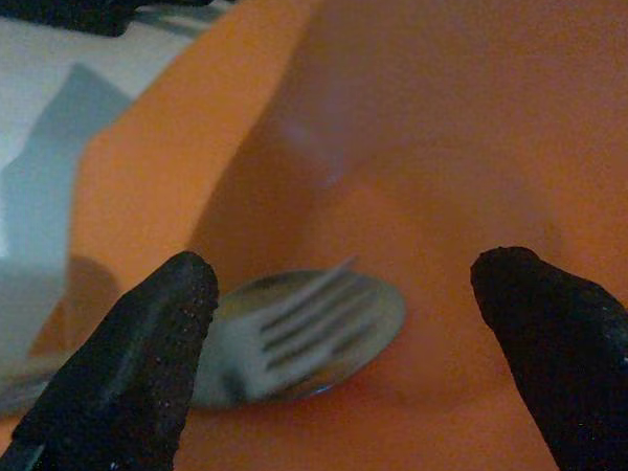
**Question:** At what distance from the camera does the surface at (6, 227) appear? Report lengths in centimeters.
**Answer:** 18.4 centimeters

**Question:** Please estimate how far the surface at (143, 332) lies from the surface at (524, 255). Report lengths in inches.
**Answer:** 3.0 inches

